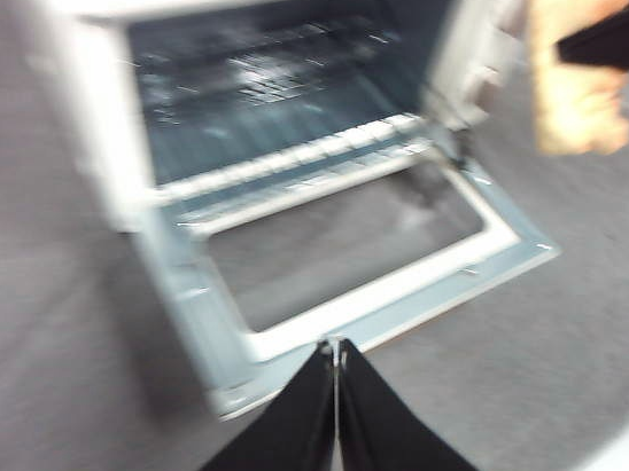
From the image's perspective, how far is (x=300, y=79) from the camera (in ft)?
1.673

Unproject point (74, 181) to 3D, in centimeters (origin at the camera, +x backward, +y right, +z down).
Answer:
(-43.1, -19.3, -4.4)

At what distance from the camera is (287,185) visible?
0.429 meters

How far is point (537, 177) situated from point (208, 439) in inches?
15.48

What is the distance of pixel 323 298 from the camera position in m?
0.403

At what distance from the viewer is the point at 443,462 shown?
0.072 m

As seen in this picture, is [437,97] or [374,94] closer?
[437,97]

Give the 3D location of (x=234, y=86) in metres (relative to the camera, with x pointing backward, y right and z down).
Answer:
(-0.492, -0.075, -0.140)

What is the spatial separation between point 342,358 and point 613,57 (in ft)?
0.605

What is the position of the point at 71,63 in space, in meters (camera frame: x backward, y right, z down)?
(-0.263, -0.119, -0.085)

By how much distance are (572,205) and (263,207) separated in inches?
11.94

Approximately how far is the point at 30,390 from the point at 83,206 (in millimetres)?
145

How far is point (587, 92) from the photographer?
22.2cm

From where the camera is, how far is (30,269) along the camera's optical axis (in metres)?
0.381

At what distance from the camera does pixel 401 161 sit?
0.484 metres

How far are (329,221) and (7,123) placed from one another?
28.6cm

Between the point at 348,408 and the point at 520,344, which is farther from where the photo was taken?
the point at 520,344

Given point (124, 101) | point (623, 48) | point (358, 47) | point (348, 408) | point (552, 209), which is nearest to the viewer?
point (348, 408)

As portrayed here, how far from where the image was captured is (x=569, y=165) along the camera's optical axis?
535 mm

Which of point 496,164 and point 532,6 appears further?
point 496,164

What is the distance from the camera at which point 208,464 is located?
0.074 meters

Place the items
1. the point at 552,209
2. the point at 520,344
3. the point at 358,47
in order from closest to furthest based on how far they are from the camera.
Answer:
the point at 520,344 → the point at 552,209 → the point at 358,47

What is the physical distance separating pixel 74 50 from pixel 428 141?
32.6 centimetres
